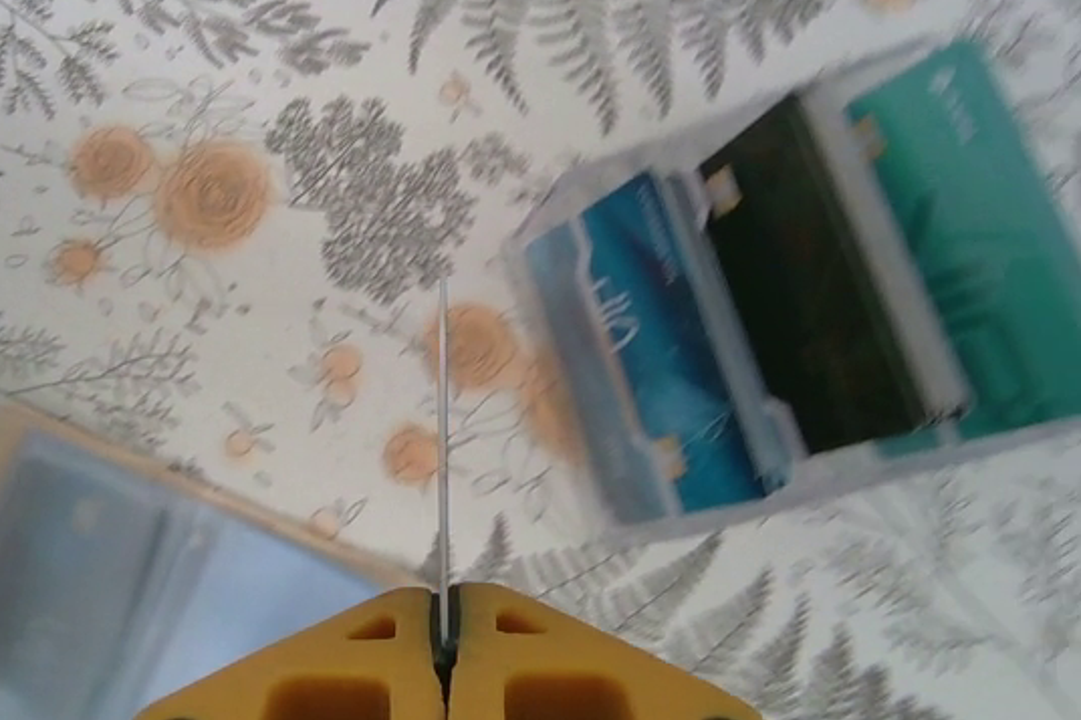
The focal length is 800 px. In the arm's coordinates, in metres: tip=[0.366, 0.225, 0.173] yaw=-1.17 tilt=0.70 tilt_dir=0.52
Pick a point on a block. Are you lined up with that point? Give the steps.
Block: at (783, 321)
Where the gripper would land, going straight down: (495, 565)
Error right in the picture: about 0.076 m
Error up in the picture: about 0.062 m
Picture right, in the arm's axes = (cos(yaw), sin(yaw)) = (cos(-1.17), sin(-1.17)) = (0.390, -0.921)
Picture up, in the arm's axes = (-sin(yaw), cos(yaw)) = (0.921, 0.390)
Move = error right * picture right + error up * picture up = 0.076 * (0.390, -0.921) + 0.062 * (0.921, 0.390) = (0.087, -0.046) m
New position = tip + move = (0.366, 0.225) + (0.087, -0.046) = (0.453, 0.179) m
Distance to move = sqrt(0.087^2 + (-0.046)^2) = 0.098 m
Lined up (within 0.02 m)? 0.098 >= 0.02, so no
